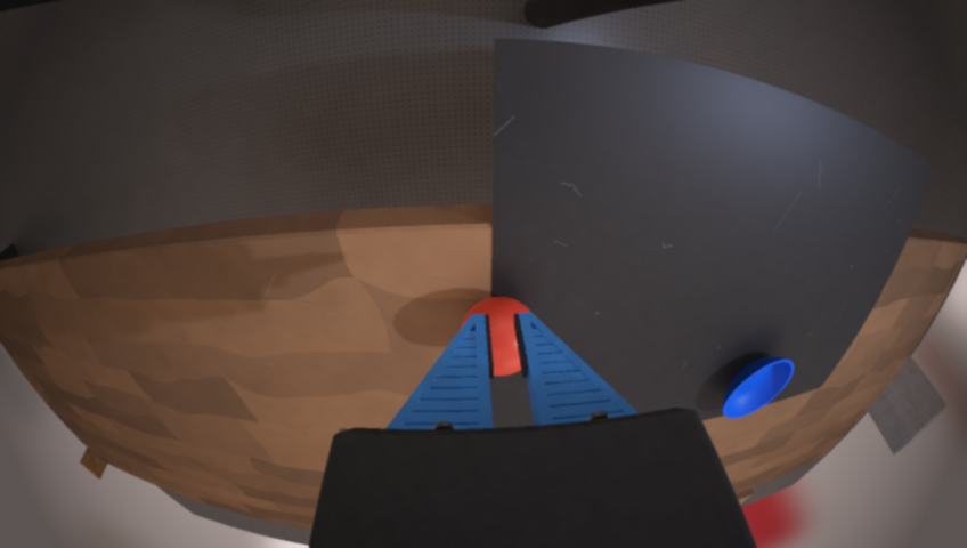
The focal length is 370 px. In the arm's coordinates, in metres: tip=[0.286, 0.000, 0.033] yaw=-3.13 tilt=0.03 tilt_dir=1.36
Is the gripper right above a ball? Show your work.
Ball: at (502, 331)
Spot straight below the gripper: (491, 230)
Gap right in the image ≈ 0.004 m
Gap up in the image ≈ -0.036 m
Image right, in the arm's axes = (cos(yaw), sin(yaw)) = (cos(-3.13), sin(-3.13)) = (-1.000, -0.012)
Image up, in the arm's axes = (-sin(yaw), cos(yaw)) = (0.012, -1.000)
Move = gap right · image right + gap up · image up = 0.004 · (-1.000, -0.012) + (-0.036) · (0.012, -1.000) = (-0.004, 0.036) m
Target = tip + move = (0.286, 0.000) + (-0.004, 0.036) = (0.282, 0.036) m
Length of the move = √((-0.004)² + 0.036²) = 0.036 m
Lined up (within 0.02 m)? 0.036 ≥ 0.02, so no
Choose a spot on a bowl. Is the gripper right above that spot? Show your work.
Bowl: at (756, 386)
Spot straight below the gripper: (491, 230)
Gap right in the image ≈ 0.264 m
Gap up in the image ≈ -0.164 m
Image right, in the arm's axes = (cos(yaw), sin(yaw)) = (cos(-3.13), sin(-3.13)) = (-1.000, -0.012)
Image up, in the arm's axes = (-sin(yaw), cos(yaw)) = (0.012, -1.000)
Move = gap right · image right + gap up · image up = 0.264 · (-1.000, -0.012) + (-0.164) · (0.012, -1.000) = (-0.266, 0.161) m
Target = tip + move = (0.286, 0.000) + (-0.266, 0.161) = (0.020, 0.161) m
Length of the move = √((-0.266)² + 0.161²) = 0.311 m
Lined up (within 0.02 m)? 0.311 ≥ 0.02, so no
